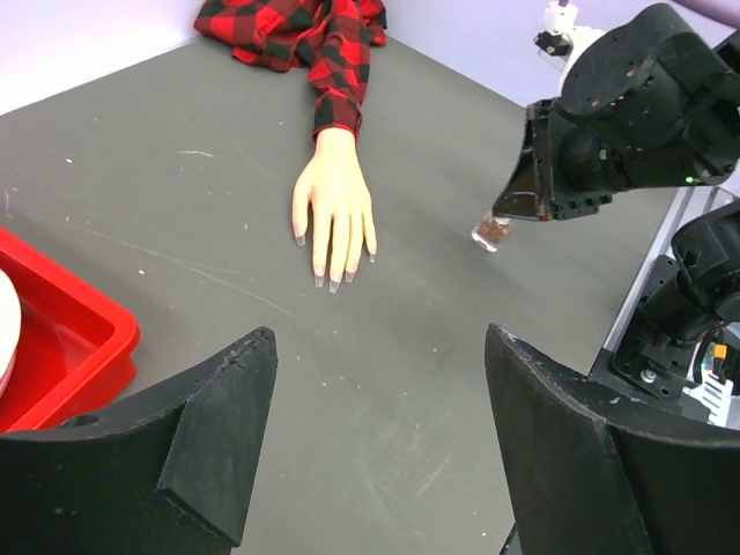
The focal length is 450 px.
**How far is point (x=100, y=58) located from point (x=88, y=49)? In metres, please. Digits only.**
0.017

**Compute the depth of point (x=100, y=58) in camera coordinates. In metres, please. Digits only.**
0.607

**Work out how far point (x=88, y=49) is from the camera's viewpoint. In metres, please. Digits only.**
0.592

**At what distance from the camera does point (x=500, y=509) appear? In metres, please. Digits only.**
0.362

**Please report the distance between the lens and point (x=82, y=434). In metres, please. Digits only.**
0.064

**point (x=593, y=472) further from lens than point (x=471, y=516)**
No

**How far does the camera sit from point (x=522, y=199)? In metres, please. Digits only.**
0.426

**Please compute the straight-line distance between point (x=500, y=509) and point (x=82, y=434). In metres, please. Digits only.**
0.369

